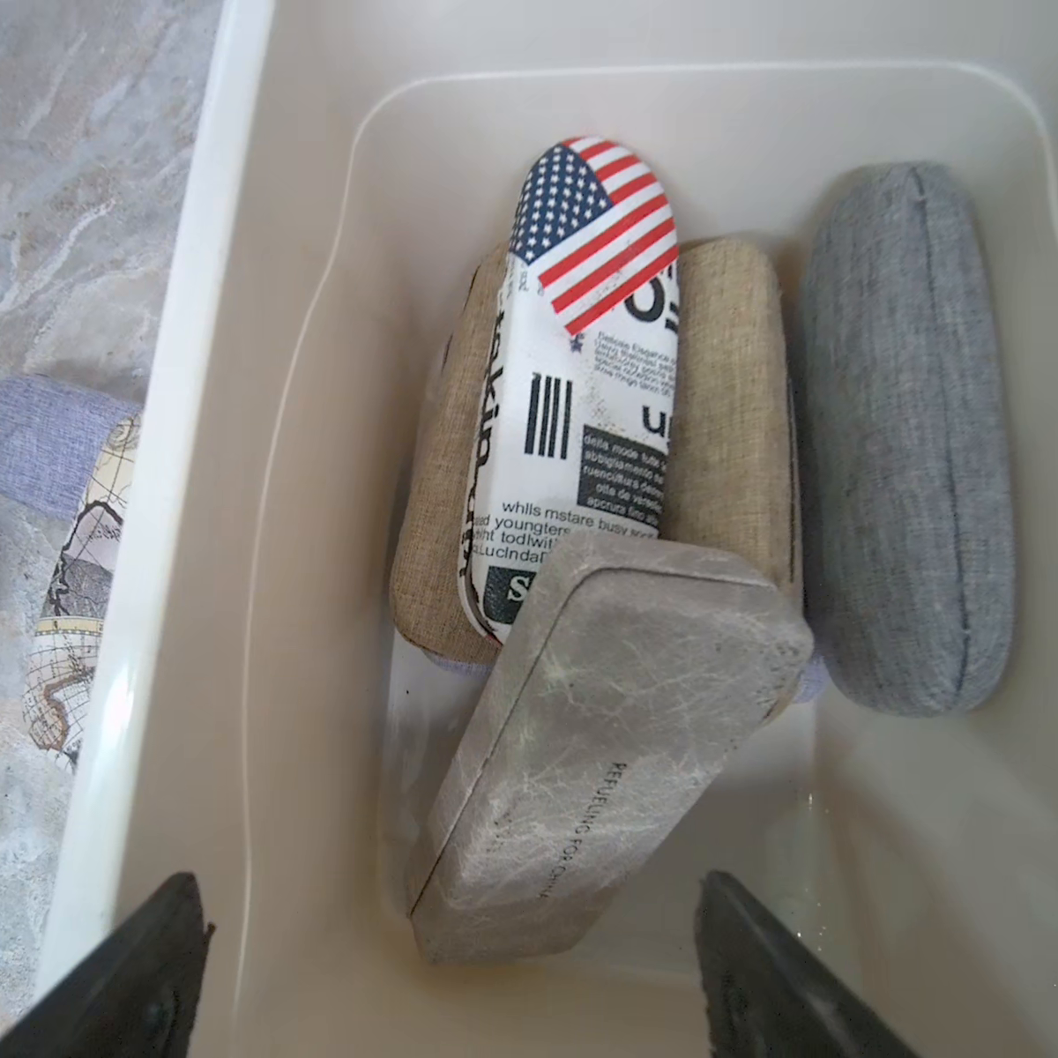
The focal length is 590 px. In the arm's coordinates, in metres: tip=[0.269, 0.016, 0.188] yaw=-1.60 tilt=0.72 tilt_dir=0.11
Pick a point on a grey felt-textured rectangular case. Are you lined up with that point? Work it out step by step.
Grey felt-textured rectangular case: at (610, 732)
Going straight down, the gripper lands at: (477, 820)
Gap right in the picture ≈ 0.036 m
Gap up in the picture ≈ 0.024 m
Picture right, in the arm's axes = (cos(yaw), sin(yaw)) = (cos(-1.60), sin(-1.60)) = (-0.029, -1.000)
Picture up, in the arm's axes = (-sin(yaw), cos(yaw)) = (1.000, -0.029)
Move = gap right × picture right + gap up × picture up = 0.036 × (-0.029, -1.000) + 0.024 × (1.000, -0.029) = (0.023, -0.037) m
New position = tip + move = (0.269, 0.016) + (0.023, -0.037) = (0.292, -0.021) m
Distance to move = √(0.023² + (-0.037)²) = 0.044 m
Lined up (within 0.02 m)? 0.044 ≥ 0.02, so no
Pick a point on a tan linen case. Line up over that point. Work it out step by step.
Tan linen case: at (730, 411)
Going straight down, the gripper lands at: (477, 820)
Gap right in the picture ≈ 0.083 m
Gap up in the picture ≈ 0.119 m
Picture right, in the arm's axes = (cos(yaw), sin(yaw)) = (cos(-1.60), sin(-1.60)) = (-0.029, -1.000)
Picture up, in the arm's axes = (-sin(yaw), cos(yaw)) = (1.000, -0.029)
Move = gap right × picture right + gap up × picture up = 0.083 × (-0.029, -1.000) + 0.119 × (1.000, -0.029) = (0.117, -0.086) m
New position = tip + move = (0.269, 0.016) + (0.117, -0.086) = (0.386, -0.070) m
Distance to move = √(0.117² + (-0.086)²) = 0.145 m
Already lined up (within 0.02 m)? 0.145 ≥ 0.02, so no
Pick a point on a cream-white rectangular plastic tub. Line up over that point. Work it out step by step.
Cream-white rectangular plastic tub: at (163, 474)
Going straight down, the gripper lands at: (477, 820)
Gap right in the picture ≈ -0.057 m
Gap up in the picture ≈ 0.069 m
Picture right, in the arm's axes = (cos(yaw), sin(yaw)) = (cos(-1.60), sin(-1.60)) = (-0.029, -1.000)
Picture up, in the arm's axes = (-sin(yaw), cos(yaw)) = (1.000, -0.029)
Move = gap right × picture right + gap up × picture up = -0.057 × (-0.029, -1.000) + 0.069 × (1.000, -0.029) = (0.071, 0.055) m
New position = tip + move = (0.269, 0.016) + (0.071, 0.055) = (0.340, 0.071) m
Distance to move = √(0.071² + 0.055²) = 0.090 m
Already lined up (within 0.02 m)? 0.090 ≥ 0.02, so no
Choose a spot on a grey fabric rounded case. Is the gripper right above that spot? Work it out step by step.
Grey fabric rounded case: at (905, 441)
Going straight down, the gripper lands at: (477, 820)
Gap right in the picture ≈ 0.121 m
Gap up in the picture ≈ 0.099 m
Picture right, in the arm's axes = (cos(yaw), sin(yaw)) = (cos(-1.60), sin(-1.60)) = (-0.029, -1.000)
Picture up, in the arm's axes = (-sin(yaw), cos(yaw)) = (1.000, -0.029)
Move = gap right × picture right + gap up × picture up = 0.121 × (-0.029, -1.000) + 0.099 × (1.000, -0.029) = (0.095, -0.124) m
New position = tip + move = (0.269, 0.016) + (0.095, -0.124) = (0.364, -0.108) m
Distance to move = √(0.095² + (-0.124)²) = 0.156 m
Lined up (within 0.02 m)? 0.156 ≥ 0.02, so no
